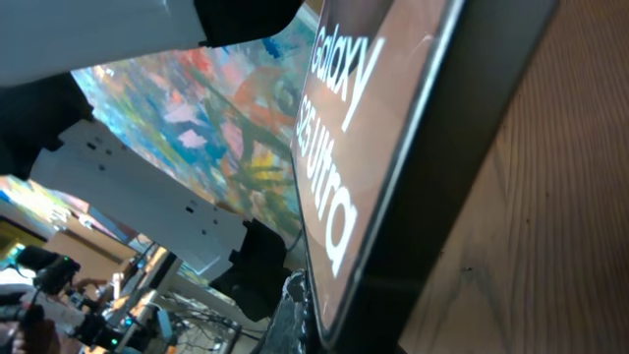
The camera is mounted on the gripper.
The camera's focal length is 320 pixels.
> The point at (x=74, y=130) is how far from the camera (m)? Number only.
0.28
> How far is the point at (x=129, y=309) to the point at (x=569, y=31) (m)? Number only.
1.67
> Where along the depth axis is the point at (x=569, y=31), counting from the camera (m)? Number only.
0.40
> Distance of the point at (x=129, y=309) from the lens (m)? Number only.
1.37
> Which sits in front relative to the camera, the point at (x=263, y=193) or the point at (x=428, y=324)?
point at (x=428, y=324)
> Give me the depth of the point at (x=125, y=103). [m] Number only.
1.28
> What's the distance from my viewpoint to the point at (x=162, y=125) (m)? Number only.
1.29
